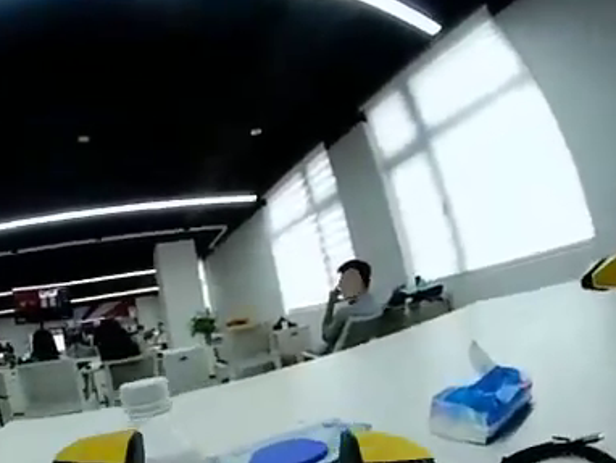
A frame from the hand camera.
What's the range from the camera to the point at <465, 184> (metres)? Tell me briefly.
Close to 2.62 meters.
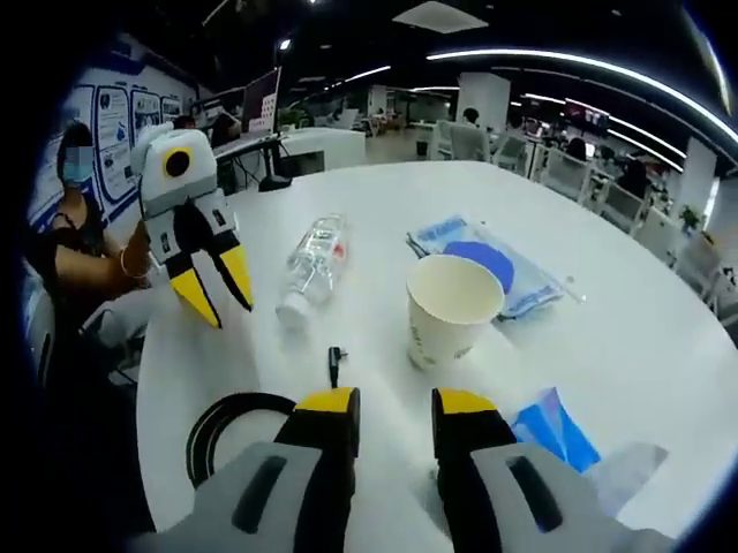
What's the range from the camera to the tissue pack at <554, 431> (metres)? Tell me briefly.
Close to 0.10 meters.
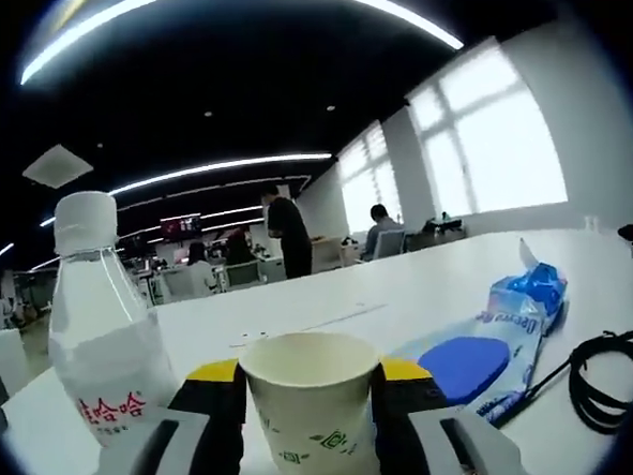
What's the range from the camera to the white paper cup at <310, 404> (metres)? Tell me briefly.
Close to 0.07 meters.
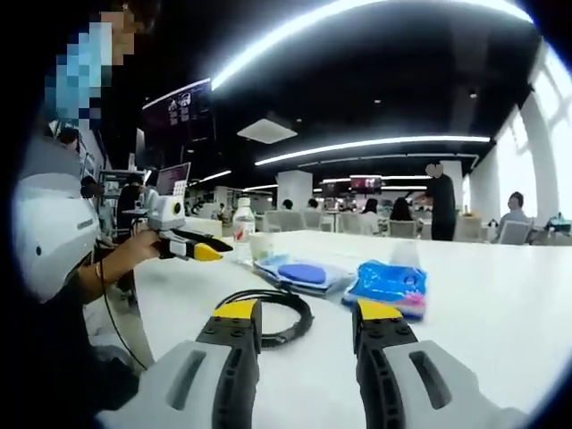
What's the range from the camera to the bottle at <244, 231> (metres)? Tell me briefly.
Close to 0.49 meters.
